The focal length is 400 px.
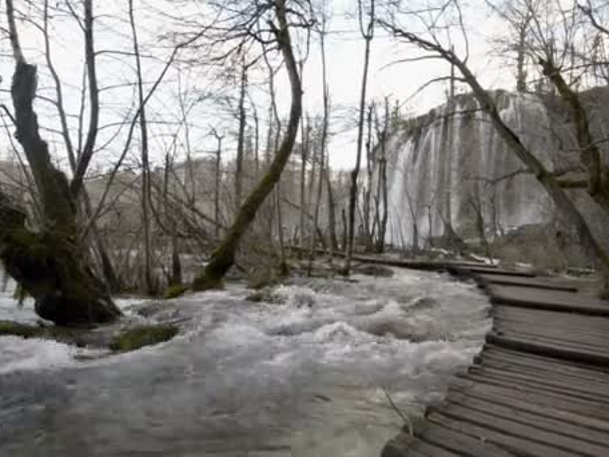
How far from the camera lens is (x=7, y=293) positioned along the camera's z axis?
8415mm

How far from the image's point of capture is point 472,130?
21621 mm

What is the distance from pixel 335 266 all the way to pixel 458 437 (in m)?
9.19

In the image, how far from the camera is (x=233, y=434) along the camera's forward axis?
2.42 metres

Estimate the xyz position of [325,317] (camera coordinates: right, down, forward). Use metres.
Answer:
(0.30, 1.22, 5.42)

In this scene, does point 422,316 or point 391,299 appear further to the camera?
point 391,299

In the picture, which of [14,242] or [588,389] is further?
[14,242]

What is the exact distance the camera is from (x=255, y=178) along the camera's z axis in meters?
12.4

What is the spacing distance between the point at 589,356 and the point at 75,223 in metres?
5.38

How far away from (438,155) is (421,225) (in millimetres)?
5141

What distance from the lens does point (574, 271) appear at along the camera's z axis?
939 cm

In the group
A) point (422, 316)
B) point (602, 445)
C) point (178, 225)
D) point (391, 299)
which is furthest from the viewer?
point (178, 225)

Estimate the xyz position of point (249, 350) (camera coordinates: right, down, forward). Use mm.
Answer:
(-552, 1243, 4081)

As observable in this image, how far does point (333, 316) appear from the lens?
552cm

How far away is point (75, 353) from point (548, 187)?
7.41 metres

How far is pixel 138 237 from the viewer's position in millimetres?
8247

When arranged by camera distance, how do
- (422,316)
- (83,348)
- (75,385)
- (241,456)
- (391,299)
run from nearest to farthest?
1. (241,456)
2. (75,385)
3. (83,348)
4. (422,316)
5. (391,299)

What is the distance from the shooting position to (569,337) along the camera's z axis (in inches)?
129

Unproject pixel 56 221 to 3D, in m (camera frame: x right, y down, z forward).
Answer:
(-2.79, -0.08, 4.72)

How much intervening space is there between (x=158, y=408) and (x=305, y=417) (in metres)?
1.03

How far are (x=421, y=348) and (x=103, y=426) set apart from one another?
2796 mm

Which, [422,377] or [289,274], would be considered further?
[289,274]

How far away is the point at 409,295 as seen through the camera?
7150 mm
